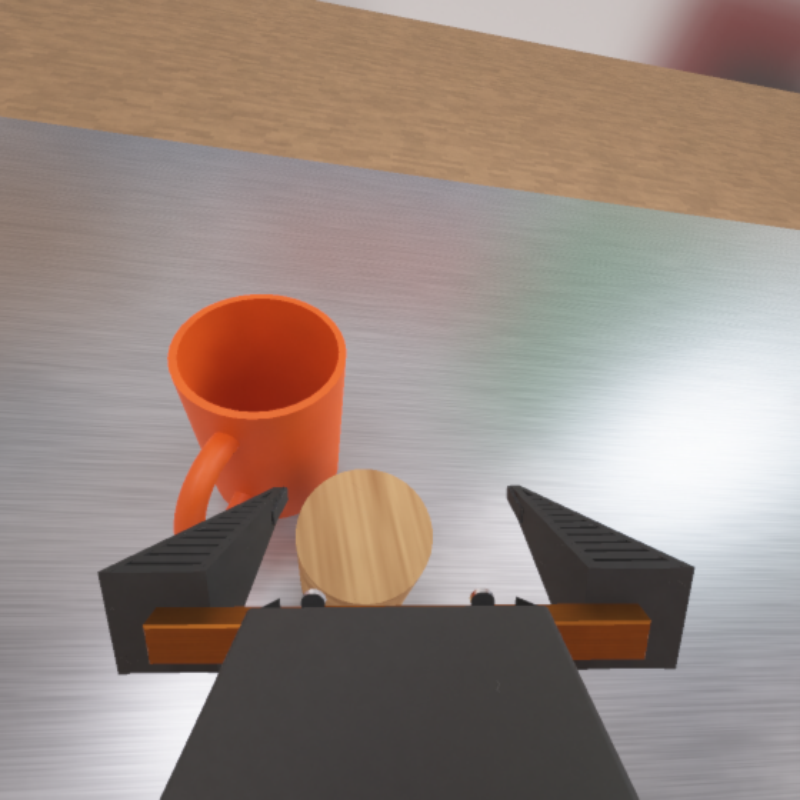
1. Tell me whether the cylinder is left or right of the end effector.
The cylinder? left.
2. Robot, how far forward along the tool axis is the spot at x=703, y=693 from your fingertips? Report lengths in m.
Around 0.015 m to go.
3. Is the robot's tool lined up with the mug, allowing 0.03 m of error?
nope
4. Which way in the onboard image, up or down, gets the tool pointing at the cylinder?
Down.
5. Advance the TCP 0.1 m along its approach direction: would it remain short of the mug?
nope
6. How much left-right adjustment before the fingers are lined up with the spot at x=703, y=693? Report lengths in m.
Should be 0.141 m to the right.
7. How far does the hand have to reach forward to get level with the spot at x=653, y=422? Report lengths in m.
The spot at x=653, y=422: 0.140 m.
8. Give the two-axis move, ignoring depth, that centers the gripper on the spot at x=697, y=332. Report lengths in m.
Shift 0.259 m to the right and 0.037 m up.
